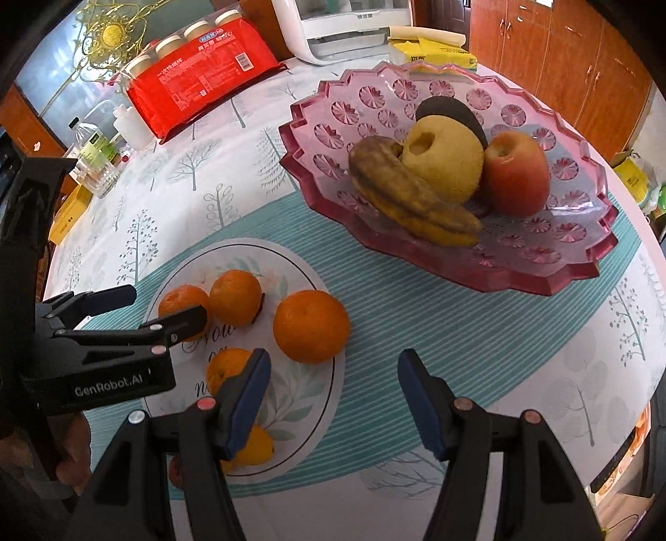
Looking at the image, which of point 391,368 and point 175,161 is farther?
point 175,161

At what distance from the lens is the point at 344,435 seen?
0.14 metres

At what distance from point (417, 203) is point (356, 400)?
0.12 meters

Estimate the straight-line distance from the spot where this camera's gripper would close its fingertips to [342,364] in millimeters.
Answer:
35

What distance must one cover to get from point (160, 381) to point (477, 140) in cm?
23.6

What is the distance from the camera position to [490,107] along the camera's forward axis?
0.609 feet

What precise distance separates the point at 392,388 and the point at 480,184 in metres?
0.16

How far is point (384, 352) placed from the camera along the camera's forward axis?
0.521 ft

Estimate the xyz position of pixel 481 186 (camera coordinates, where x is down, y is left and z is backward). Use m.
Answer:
(-0.076, -0.112, -0.159)

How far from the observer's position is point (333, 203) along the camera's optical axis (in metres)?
0.12

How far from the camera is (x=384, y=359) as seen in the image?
0.515 ft

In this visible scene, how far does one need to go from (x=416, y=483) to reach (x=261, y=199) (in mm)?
267

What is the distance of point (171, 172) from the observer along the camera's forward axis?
296 millimetres

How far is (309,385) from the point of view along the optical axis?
158 mm

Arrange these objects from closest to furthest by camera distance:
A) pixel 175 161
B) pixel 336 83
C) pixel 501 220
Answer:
pixel 501 220 < pixel 336 83 < pixel 175 161

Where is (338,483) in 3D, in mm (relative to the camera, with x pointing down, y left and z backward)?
(128, -3, -129)

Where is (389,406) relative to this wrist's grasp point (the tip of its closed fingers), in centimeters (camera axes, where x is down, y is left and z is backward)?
(3.9, -3.4, -1.6)

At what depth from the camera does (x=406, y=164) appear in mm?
156

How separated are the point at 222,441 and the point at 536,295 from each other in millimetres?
213

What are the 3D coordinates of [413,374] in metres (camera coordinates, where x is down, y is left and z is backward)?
(0.033, -0.029, -0.087)

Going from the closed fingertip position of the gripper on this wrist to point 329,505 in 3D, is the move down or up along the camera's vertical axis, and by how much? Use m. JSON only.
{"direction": "down", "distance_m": 0.109}

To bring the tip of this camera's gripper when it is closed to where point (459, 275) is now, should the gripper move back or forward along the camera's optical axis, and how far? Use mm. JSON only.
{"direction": "back", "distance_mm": 32}

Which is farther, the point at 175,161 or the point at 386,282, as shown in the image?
the point at 175,161

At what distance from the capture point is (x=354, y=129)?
0.663 ft

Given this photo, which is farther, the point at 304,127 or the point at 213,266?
the point at 213,266

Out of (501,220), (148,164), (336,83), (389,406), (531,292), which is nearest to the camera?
(531,292)

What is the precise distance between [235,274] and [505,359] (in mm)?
195
